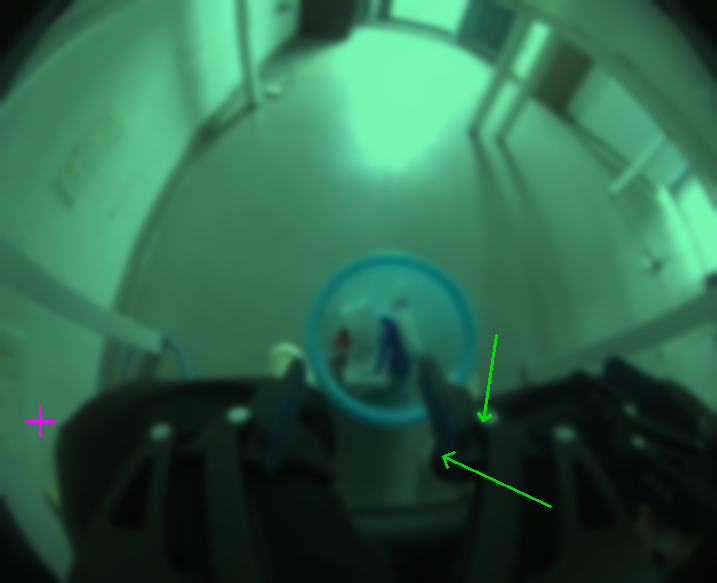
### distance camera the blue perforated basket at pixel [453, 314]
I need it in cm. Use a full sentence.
From where the picture was taken, the blue perforated basket at pixel [453, 314] is about 45.8 centimetres away.

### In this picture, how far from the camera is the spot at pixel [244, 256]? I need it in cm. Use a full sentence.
The camera sees the spot at pixel [244, 256] at a depth of 68.0 centimetres.

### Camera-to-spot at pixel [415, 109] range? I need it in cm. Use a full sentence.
The spot at pixel [415, 109] appears at a camera distance of 104.8 centimetres.

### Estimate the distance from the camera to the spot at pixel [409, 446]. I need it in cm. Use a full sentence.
The distance between the lens and the spot at pixel [409, 446] is 56.0 centimetres.

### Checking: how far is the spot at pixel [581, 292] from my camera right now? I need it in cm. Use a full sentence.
From where the picture was taken, the spot at pixel [581, 292] is about 79.4 centimetres away.

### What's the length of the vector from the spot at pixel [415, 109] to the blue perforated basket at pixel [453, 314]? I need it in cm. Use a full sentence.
Taking depth into account, the spot at pixel [415, 109] and the blue perforated basket at pixel [453, 314] are 108.2 centimetres apart.

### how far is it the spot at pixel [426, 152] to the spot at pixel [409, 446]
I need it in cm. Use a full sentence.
Measured in 3D, the distance from the spot at pixel [426, 152] to the spot at pixel [409, 446] is 97.2 centimetres.

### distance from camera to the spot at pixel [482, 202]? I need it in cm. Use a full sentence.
The spot at pixel [482, 202] is at a depth of 86.5 centimetres.

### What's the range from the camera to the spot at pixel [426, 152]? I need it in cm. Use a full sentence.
From the look of it, the spot at pixel [426, 152] is 92.4 centimetres from the camera.

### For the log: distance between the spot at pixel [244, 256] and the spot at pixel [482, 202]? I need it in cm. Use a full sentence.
The direct distance between the spot at pixel [244, 256] and the spot at pixel [482, 202] works out to 79.4 centimetres.

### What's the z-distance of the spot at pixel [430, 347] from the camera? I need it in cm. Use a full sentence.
The depth at the spot at pixel [430, 347] is 54.5 centimetres.

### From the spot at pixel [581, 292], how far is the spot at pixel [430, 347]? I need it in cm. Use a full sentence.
The real-world distance between the spot at pixel [581, 292] and the spot at pixel [430, 347] is approximately 74.1 centimetres.

